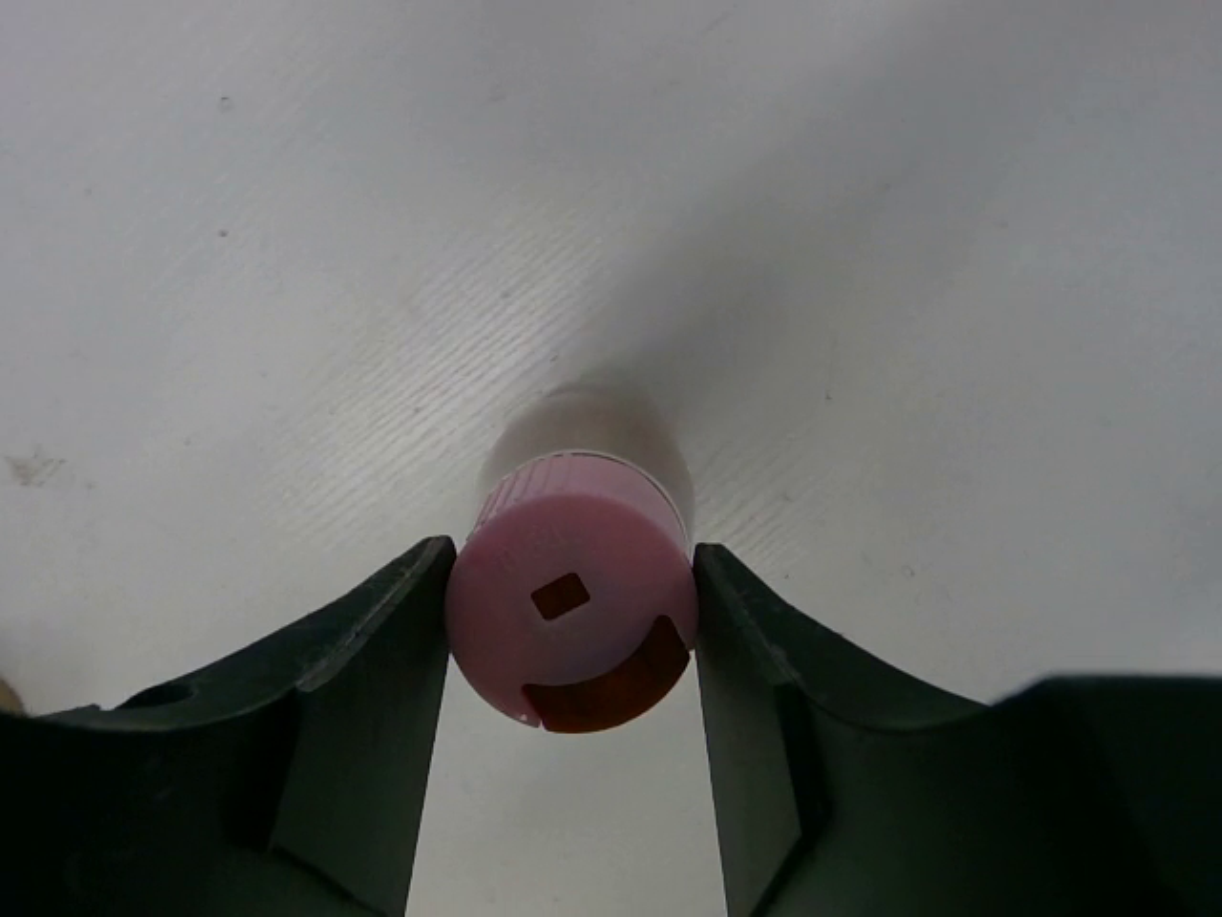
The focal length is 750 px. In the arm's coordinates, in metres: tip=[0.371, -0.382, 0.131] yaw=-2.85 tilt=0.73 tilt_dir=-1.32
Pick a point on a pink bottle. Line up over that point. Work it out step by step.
Pink bottle: at (575, 619)
Going straight down, the gripper lands at: (575, 555)
Offset right in the picture ≈ 0.000 m
Offset up in the picture ≈ -0.007 m
Picture right, in the arm's axes = (cos(yaw), sin(yaw)) = (cos(-2.85), sin(-2.85)) = (-0.958, -0.287)
Picture up, in the arm's axes = (-sin(yaw), cos(yaw)) = (0.287, -0.958)
Move = offset right × picture right + offset up × picture up = 0.000 × (-0.958, -0.287) + (-0.007) × (0.287, -0.958) = (-0.002, 0.007) m
Goal = tip + move = (0.371, -0.382) + (-0.002, 0.007) = (0.369, -0.375) m
Length of the move = √((-0.002)² + 0.007²) = 0.007 m
Lined up to begin with (within 0.02 m)? 0.007 < 0.02, so yes
